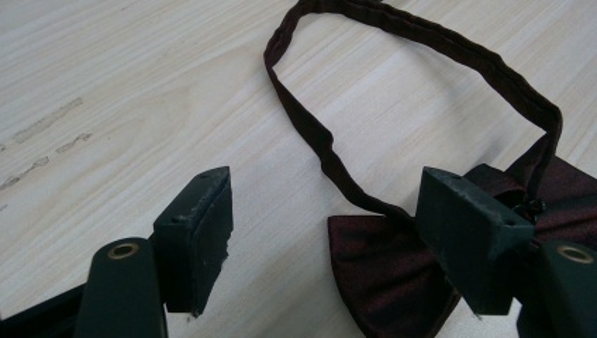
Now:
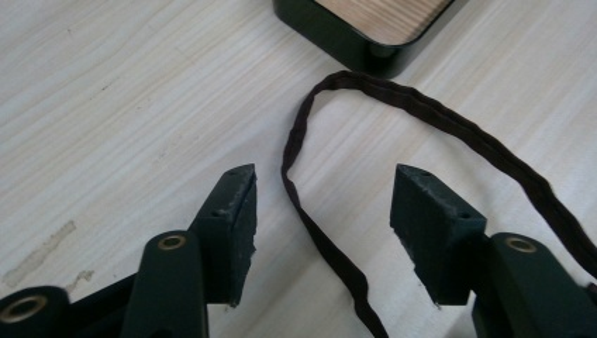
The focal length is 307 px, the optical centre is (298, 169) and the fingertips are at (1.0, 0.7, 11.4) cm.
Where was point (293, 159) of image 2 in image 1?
[278, 59]
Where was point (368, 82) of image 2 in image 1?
[347, 1]
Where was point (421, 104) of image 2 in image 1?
[394, 18]
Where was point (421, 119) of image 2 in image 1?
[394, 33]
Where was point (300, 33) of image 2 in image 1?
out of view
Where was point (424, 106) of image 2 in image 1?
[396, 18]
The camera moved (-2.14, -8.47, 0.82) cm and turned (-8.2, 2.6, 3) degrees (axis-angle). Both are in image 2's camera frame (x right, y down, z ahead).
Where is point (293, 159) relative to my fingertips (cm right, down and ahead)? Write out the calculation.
Same point in image 1: (278, 59)
Lens distortion: small
With the camera's turn undone = (278, 59) rotated by (8.2, -2.6, -3) degrees = (255, 7)
Shift in y = 7 - 159 = -152 px
Pixels from centre = 7 - 169 = -162 px
Depth = (focal length * move down - pixels from centre * move ahead) / shift = (307 * (-8.47) - (-162) * 0.82) / (-152) = (-2600.29 - (-132.84)) / (-152) = -2467.45 / (-152) = 16.2 cm
Right of the camera = (x - centre x) * depth / focal length = (293 - 298) * 16.2 / 307 = -0.3 cm
Down from the camera = (y - centre y) * depth / focal length = (159 - 169) * 16.2 / 307 = -0.5 cm
Offset = (right, down, depth) - fingertips = (-0.3, -0.5, 16.2) - (1.0, 0.7, 11.4) = (-1.3, -1.2, 4.8) cm
Would the fingertips close on that exact spot? no
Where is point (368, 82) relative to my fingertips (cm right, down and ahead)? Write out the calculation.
Same point in image 1: (347, 1)
Lens distortion: small
With the camera's turn undone = (347, 1) rotated by (8.2, -2.6, -3) degrees = (326, -62)
Shift in y = -62 - 82 = -144 px
Pixels from centre = -62 - 169 = -231 px
Depth = (focal length * move down - pixels from centre * move ahead) / shift = (307 * (-8.47) - (-231) * 0.82) / (-144) = (-2600.29 - (-189.42)) / (-144) = -2410.87 / (-144) = 16.7 cm
Right of the camera = (x - centre x) * depth / focal length = (368 - 298) * 16.7 / 307 = 3.8 cm
Down from the camera = (y - centre y) * depth / focal length = (82 - 169) * 16.7 / 307 = -4.7 cm
Offset = (right, down, depth) - fingertips = (3.8, -4.7, 16.7) - (1.0, 0.7, 11.4) = (2.8, -5.4, 5.3) cm
Would the fingertips close on that exact spot? no
